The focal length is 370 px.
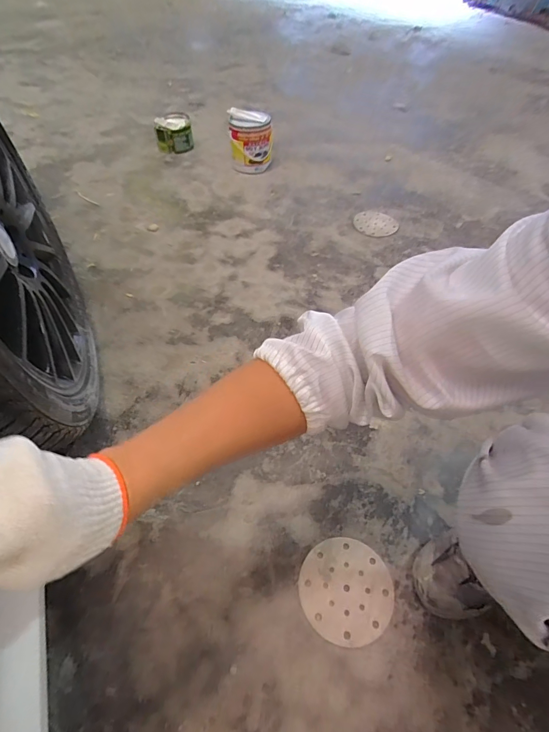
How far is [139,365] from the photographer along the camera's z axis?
86.1 cm

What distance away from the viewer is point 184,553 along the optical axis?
2.011ft

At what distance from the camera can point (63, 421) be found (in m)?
0.53

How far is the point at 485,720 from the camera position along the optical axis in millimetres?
492

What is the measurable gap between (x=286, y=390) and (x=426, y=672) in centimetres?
49.9

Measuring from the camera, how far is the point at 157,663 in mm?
530

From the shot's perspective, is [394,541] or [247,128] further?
[247,128]

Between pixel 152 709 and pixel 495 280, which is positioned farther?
pixel 152 709

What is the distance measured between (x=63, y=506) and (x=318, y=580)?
0.49 meters

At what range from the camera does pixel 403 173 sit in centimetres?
147.3

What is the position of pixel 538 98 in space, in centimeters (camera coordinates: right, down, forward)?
(140.7, -142.5, 198.4)

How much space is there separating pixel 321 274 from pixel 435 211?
0.53 meters

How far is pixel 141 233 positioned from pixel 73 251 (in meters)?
0.21

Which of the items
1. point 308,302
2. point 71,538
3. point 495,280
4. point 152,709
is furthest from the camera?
point 308,302

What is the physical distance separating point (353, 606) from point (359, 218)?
1120 mm

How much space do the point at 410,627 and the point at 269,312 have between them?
2.369 ft

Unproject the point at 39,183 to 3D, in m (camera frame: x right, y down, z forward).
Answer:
(-0.819, -0.638, 1.299)

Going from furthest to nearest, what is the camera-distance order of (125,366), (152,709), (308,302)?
1. (308,302)
2. (125,366)
3. (152,709)

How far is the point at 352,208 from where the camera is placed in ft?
4.32

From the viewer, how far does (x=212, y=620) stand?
22.02 inches

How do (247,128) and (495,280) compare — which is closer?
(495,280)

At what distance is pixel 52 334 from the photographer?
2.085 feet

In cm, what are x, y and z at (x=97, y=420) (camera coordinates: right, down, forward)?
(-36.5, 11.3, 76.8)
